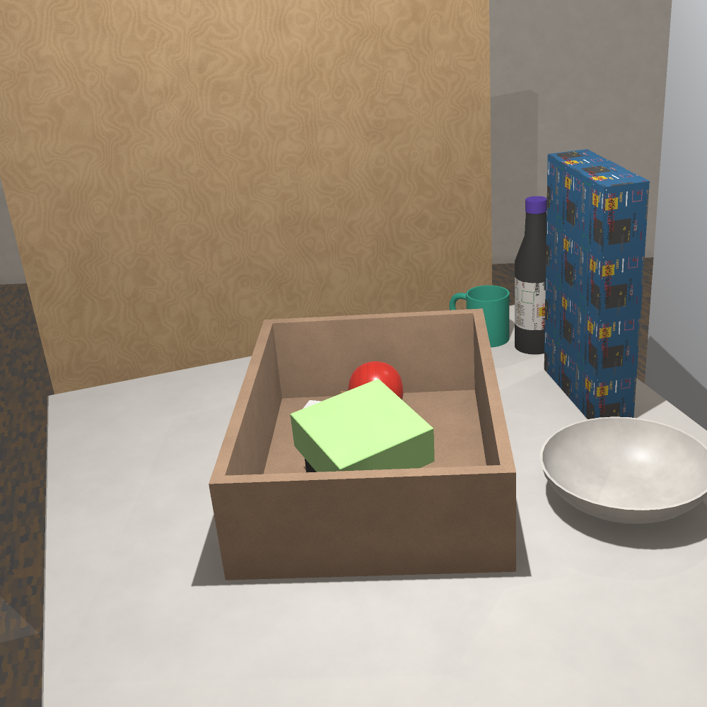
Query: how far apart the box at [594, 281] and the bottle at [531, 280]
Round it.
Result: 0.2 metres
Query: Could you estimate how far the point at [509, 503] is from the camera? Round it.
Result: 0.9 metres
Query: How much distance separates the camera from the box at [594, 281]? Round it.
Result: 1.1 metres
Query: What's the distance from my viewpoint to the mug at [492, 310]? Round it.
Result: 1.4 metres
